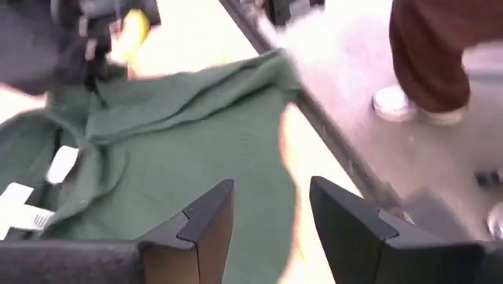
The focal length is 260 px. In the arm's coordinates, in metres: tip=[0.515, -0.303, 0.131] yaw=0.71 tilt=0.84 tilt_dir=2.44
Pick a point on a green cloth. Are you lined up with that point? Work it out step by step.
Green cloth: pixel (181, 134)
Where the gripper would land, going straight down: (291, 230)
Offset right in the image: about -0.107 m
Offset up in the image: about 0.098 m
Image right, in the arm's axes = (cos(yaw), sin(yaw)) = (cos(0.71), sin(0.71)) = (0.758, 0.652)
Image up, in the arm's axes = (-sin(yaw), cos(yaw)) = (-0.652, 0.758)
Move = offset right * image right + offset up * image up = -0.107 * (0.758, 0.652) + 0.098 * (-0.652, 0.758) = (-0.145, 0.005) m
Target = tip + move = (0.515, -0.303) + (-0.145, 0.005) = (0.370, -0.298) m
Length of the move = sqrt((-0.145)^2 + 0.005^2) = 0.145 m
Lined up (within 0.02 m)? 0.145 >= 0.02, so no
